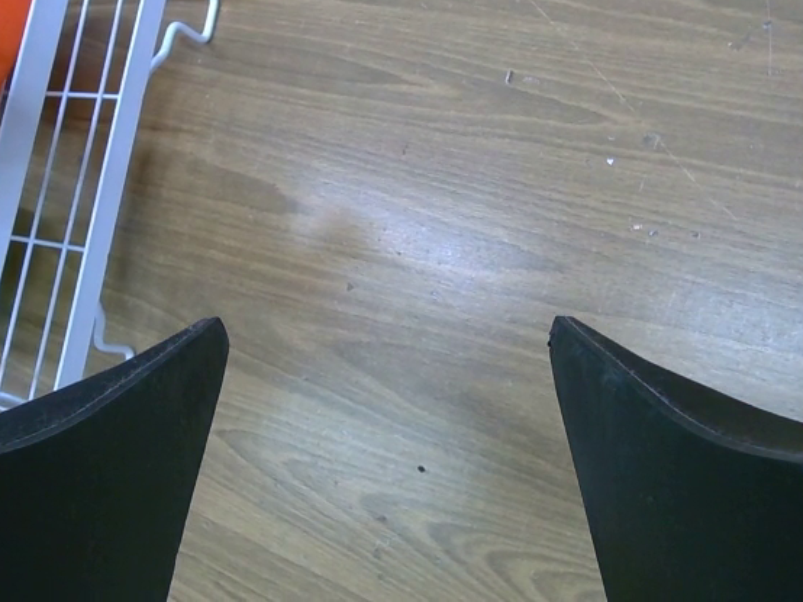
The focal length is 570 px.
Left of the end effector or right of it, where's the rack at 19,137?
Left.
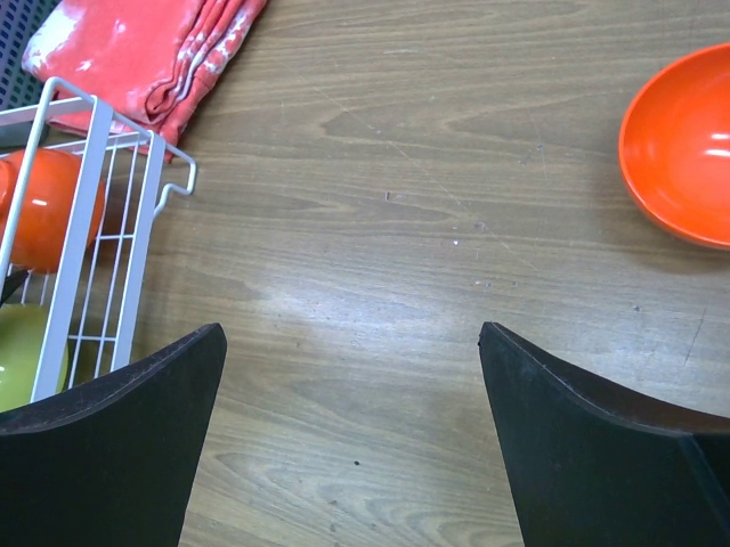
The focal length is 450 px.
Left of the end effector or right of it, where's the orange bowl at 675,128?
Right.
